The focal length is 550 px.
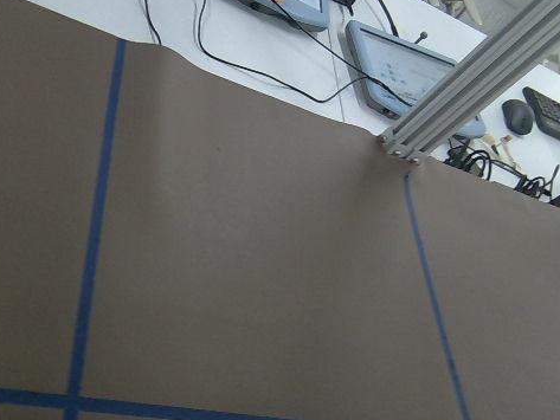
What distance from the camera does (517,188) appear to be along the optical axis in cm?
99.8

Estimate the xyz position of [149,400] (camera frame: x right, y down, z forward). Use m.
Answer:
(-0.101, 0.147, 0.419)

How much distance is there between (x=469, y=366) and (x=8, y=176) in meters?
0.517

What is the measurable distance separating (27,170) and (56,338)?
0.152 metres

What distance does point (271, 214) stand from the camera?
1.940ft

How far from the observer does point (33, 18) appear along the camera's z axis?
55.8 centimetres

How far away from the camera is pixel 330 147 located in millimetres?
706

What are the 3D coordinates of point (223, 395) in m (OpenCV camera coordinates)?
(-0.047, 0.154, 0.453)

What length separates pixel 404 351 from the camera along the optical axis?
1.932 ft

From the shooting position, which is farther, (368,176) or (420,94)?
(420,94)

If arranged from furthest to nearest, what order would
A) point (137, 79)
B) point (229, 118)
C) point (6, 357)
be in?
point (229, 118) > point (137, 79) > point (6, 357)

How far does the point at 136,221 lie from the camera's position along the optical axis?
0.497 m

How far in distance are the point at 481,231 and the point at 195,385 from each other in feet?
1.639

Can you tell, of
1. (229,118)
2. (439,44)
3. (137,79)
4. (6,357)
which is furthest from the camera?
(439,44)

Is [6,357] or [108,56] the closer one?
[6,357]

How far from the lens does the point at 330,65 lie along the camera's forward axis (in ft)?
3.329

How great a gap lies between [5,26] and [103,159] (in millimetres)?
172

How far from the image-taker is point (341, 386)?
52.1cm

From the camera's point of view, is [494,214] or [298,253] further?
[494,214]

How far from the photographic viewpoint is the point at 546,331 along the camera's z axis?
2.430ft

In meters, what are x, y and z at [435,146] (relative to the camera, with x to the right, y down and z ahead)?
(0.208, -0.086, 0.754)

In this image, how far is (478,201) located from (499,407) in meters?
0.311

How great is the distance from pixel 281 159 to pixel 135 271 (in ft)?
0.800
